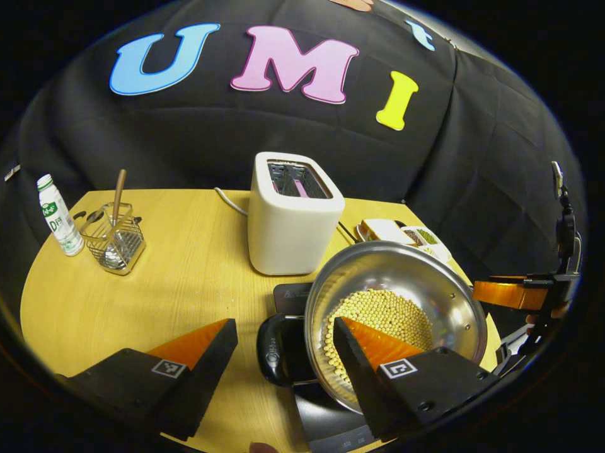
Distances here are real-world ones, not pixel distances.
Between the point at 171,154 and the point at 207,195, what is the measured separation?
8.57 inches

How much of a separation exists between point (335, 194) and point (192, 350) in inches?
11.02

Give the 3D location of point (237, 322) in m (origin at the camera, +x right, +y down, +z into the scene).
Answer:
(-0.094, 0.163, 0.262)

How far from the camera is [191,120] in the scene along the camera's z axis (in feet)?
1.48

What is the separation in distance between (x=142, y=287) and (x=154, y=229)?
16.2 cm

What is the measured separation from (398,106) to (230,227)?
0.75 m

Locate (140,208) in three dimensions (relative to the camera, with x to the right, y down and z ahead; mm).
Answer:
(-409, -55, 395)

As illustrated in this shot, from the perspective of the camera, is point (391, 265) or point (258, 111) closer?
point (391, 265)

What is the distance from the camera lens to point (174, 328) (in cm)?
21.9

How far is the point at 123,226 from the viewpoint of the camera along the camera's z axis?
0.788ft

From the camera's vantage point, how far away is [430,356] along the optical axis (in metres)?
0.06

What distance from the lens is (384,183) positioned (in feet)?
2.74

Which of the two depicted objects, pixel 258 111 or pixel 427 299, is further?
pixel 258 111

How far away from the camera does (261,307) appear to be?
0.29m

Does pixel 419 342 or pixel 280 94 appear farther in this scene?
pixel 280 94

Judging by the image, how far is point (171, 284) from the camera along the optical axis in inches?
10.89

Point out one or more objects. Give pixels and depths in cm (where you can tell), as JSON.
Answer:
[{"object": "black induction cooktop", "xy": [293, 294], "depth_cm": 27.0}, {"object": "spoon", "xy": [113, 239]}, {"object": "steel pot", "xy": [424, 283], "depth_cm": 27.3}, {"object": "white toaster", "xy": [292, 220], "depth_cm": 26.7}, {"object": "small bottle", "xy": [58, 217]}]

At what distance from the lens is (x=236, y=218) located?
0.46 meters
